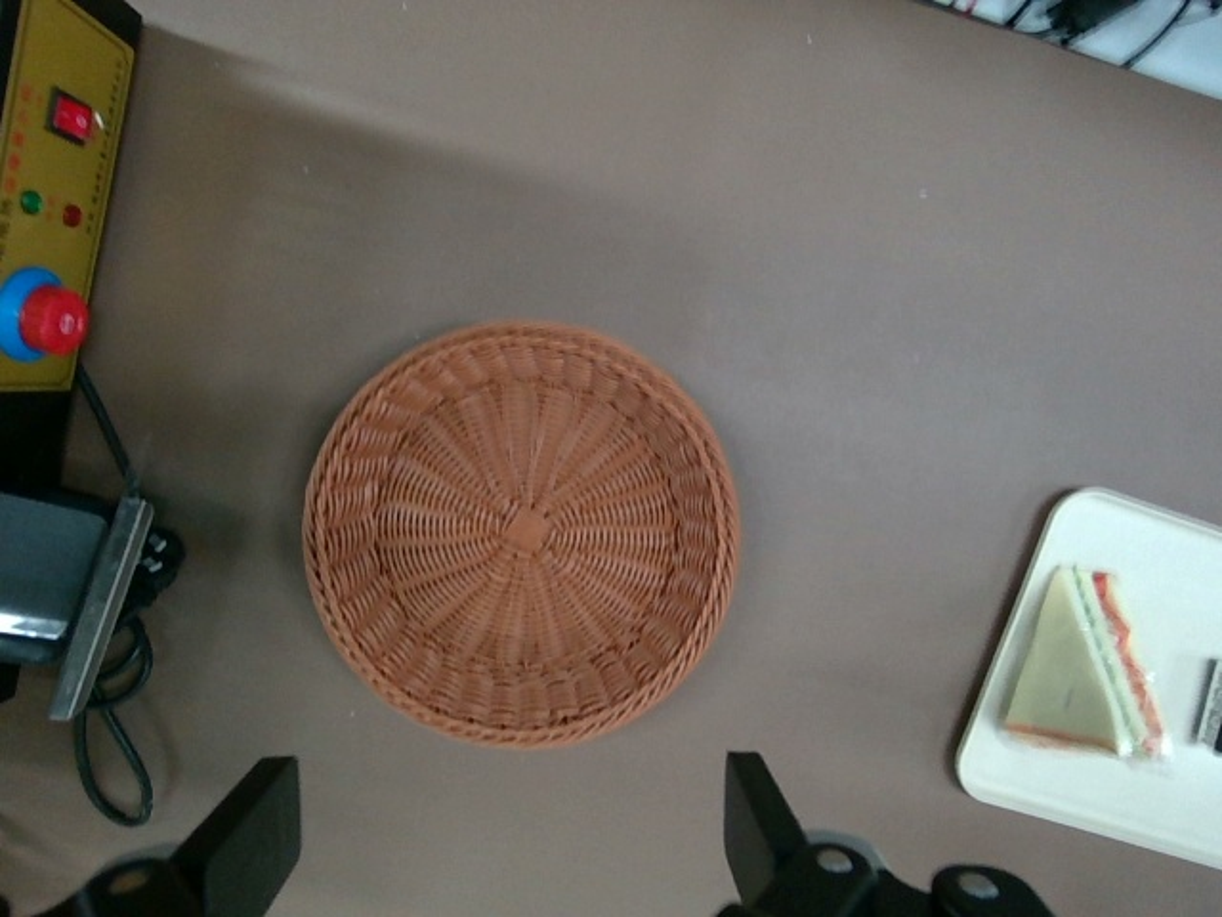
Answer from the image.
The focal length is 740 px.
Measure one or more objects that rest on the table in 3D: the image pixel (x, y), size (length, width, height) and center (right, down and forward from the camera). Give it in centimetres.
round brown wicker basket: [518, 533]; [28.8, 28.6, 5.1]; [-6.2, 5.5, 53.3] cm

